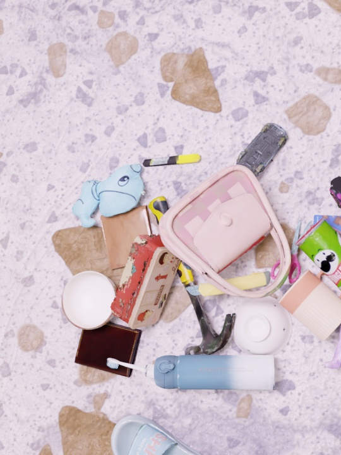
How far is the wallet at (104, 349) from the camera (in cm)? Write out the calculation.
Edges: (79, 340), (136, 354)
Physical span parallel to the image plane ≈ 11.7 cm
Span in pixels = √((136 − 79)² + (354 − 340)²) = 59 px
Focal length ≈ 580 px
Distance = focal length × physical span ÷ span in pixels = 580 × 11.7 ÷ 59 = 115.0 cm
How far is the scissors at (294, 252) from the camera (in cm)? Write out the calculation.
Edges: (301, 222), (270, 278)
Physical span parallel to the image plane ≈ 12.1 cm
Span in pixels = √((301 − 270)² + (278 − 222)²) = 64 px
Distance = focal length × physical span ÷ span in pixels = 580 × 12.1 ÷ 64 = 109.7 cm
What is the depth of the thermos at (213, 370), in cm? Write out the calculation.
Edges: (153, 373), (275, 373)
Physical span parallel to the image plane ≈ 22.3 cm
Span in pixels = 275 − 153 = 122 px
Distance = focal length × physical span ÷ span in pixels = 580 × 22.3 ÷ 122 = 106.0 cm
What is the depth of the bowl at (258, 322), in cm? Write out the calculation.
Edges: (234, 326), (292, 326)
Physical span parallel to the image plane ≈ 10.8 cm
Span in pixels = 292 − 234 = 58 px
Distance = focal length × physical span ÷ span in pixels = 580 × 10.8 ÷ 58 = 108.0 cm
